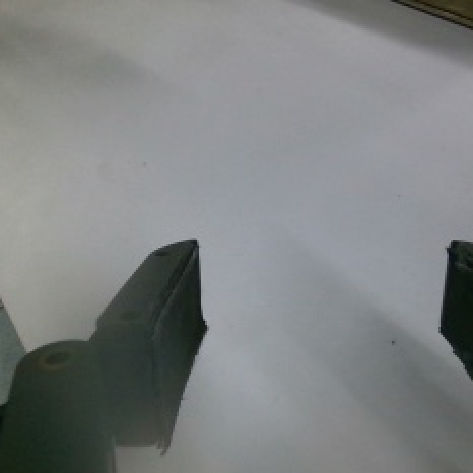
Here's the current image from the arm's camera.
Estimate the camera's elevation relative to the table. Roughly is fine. The camera is at 0.13 m.
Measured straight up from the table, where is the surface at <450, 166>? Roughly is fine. It's 0.00 m up.
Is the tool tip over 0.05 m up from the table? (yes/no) No
